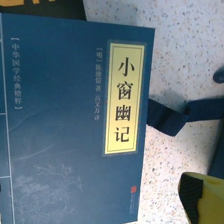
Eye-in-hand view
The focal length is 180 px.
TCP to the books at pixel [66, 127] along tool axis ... 0.055 m
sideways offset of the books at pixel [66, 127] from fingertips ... left 0.017 m
